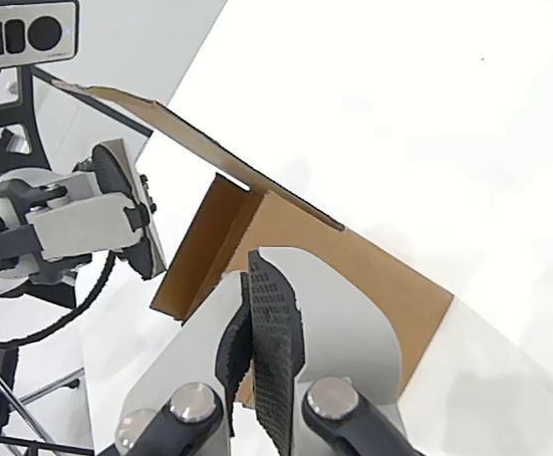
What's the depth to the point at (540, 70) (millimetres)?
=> 242 mm.
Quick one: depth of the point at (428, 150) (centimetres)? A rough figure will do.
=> It's 28 cm away.
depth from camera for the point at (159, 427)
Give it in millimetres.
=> The point at (159, 427) sits about 79 mm away.
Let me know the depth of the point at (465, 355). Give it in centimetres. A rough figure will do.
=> About 21 cm from the camera.
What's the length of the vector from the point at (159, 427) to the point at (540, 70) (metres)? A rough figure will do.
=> Around 0.25 m.
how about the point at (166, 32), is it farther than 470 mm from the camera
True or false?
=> True.
